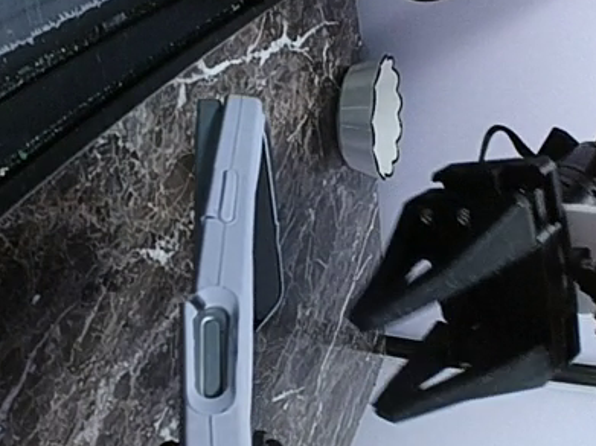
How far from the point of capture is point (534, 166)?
20.1 cm

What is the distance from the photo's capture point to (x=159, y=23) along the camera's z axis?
0.860 ft

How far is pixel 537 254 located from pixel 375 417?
0.771 metres

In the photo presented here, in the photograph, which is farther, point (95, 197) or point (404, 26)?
point (404, 26)

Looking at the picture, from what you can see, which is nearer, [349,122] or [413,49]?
[349,122]

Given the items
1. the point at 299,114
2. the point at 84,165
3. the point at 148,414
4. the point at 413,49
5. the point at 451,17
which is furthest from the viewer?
the point at 413,49

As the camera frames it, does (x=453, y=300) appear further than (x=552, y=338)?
Yes

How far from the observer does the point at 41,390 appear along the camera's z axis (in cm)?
21.5

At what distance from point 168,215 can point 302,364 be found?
30.1 centimetres

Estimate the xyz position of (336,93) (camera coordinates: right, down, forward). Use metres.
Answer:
(0.042, -0.135, 0.539)

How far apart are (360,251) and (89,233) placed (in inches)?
19.41

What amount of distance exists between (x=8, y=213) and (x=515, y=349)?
0.719ft

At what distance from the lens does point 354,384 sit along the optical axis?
2.532ft

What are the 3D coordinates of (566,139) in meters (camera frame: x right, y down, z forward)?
(0.170, -0.050, 0.298)

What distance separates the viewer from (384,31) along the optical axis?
0.639 meters

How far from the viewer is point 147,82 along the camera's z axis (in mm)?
260

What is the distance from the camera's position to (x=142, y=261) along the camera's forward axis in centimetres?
27.6

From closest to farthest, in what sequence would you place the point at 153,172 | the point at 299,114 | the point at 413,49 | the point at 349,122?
the point at 153,172, the point at 299,114, the point at 349,122, the point at 413,49

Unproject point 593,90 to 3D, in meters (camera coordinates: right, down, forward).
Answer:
(0.385, -0.161, 0.587)

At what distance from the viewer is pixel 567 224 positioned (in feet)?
0.686

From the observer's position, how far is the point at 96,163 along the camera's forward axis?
0.234 m

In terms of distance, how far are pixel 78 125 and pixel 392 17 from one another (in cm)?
51.0

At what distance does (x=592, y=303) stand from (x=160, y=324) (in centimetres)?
23.2
